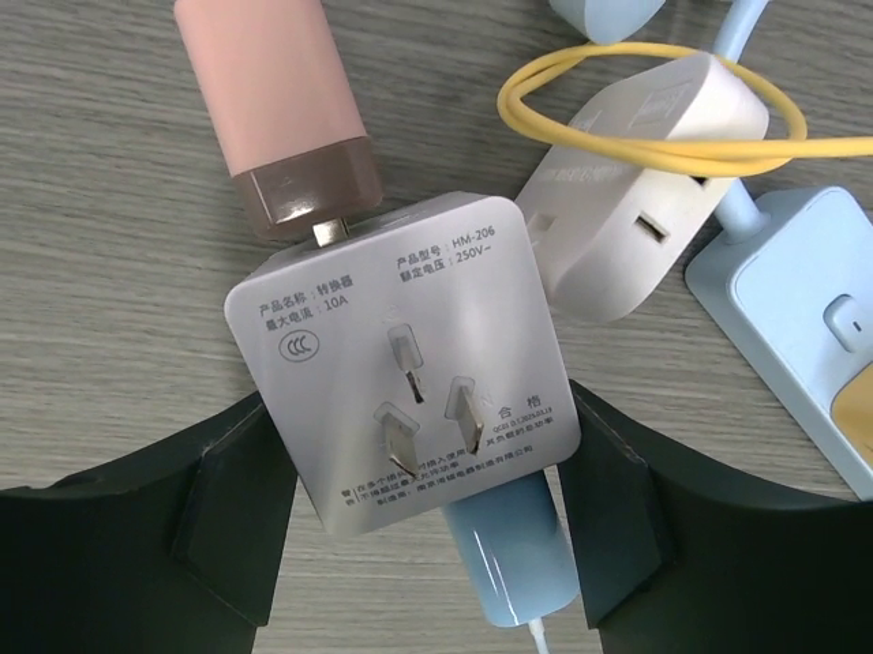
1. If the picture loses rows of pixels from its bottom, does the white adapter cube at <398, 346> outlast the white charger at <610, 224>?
No.
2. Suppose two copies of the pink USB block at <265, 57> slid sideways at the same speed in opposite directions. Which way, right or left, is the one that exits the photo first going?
Left.
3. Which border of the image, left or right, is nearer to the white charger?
Right.
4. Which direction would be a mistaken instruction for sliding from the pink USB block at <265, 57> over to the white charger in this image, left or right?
Left.
